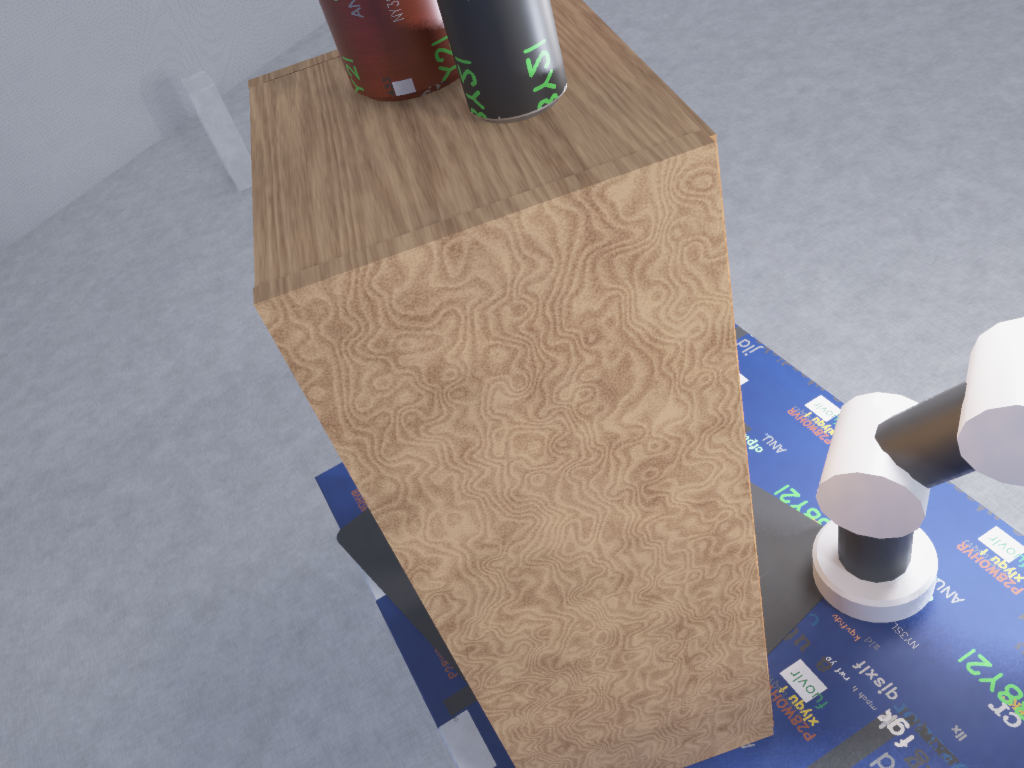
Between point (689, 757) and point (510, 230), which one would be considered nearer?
point (510, 230)

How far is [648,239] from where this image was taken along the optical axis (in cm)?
41.0

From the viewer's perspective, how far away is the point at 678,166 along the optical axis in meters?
0.39

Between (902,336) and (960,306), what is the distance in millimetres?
165

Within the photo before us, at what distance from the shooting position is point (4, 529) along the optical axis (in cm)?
233.5

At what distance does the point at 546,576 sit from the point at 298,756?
1315 millimetres

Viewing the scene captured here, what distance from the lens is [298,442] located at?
2.30 meters

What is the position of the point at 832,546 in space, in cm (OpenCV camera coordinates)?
(31.0, 15.7, 85.2)

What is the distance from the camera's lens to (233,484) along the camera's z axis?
224.3 centimetres

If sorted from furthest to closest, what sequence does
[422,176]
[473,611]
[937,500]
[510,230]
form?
1. [937,500]
2. [473,611]
3. [422,176]
4. [510,230]

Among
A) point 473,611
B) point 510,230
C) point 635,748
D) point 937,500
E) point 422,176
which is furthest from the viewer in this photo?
point 937,500

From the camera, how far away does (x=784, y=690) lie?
800mm

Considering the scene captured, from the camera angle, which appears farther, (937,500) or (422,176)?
(937,500)

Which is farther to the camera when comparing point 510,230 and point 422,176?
point 422,176

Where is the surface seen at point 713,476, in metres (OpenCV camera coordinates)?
(0.121, 0.056, 0.530)

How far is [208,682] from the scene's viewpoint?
71.85 inches

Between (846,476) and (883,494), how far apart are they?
0.03 metres

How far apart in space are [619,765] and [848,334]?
1.59 metres

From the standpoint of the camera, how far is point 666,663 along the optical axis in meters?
0.65

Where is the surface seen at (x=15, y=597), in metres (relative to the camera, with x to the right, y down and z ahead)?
(-1.208, 0.520, 2.142)

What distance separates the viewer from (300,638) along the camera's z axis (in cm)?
184.8

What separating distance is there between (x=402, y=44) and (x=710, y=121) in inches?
105.73

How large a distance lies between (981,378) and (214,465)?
2.03 m
